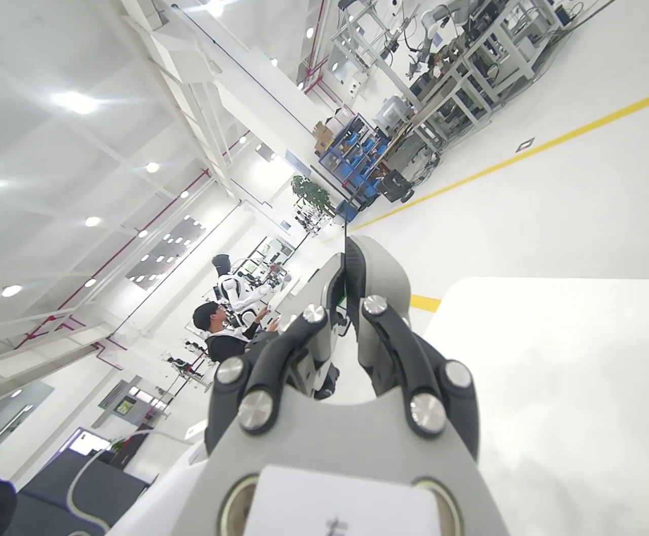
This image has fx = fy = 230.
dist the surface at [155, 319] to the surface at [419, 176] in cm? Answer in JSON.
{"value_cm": 687}
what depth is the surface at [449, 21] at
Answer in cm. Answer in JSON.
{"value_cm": 288}
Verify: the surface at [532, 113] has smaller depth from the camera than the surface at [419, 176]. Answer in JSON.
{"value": true}
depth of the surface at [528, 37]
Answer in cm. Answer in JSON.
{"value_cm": 284}
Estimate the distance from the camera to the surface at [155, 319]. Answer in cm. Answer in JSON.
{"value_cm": 561}
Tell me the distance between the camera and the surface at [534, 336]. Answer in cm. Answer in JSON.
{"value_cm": 32}
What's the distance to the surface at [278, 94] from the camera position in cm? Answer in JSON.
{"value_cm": 411}
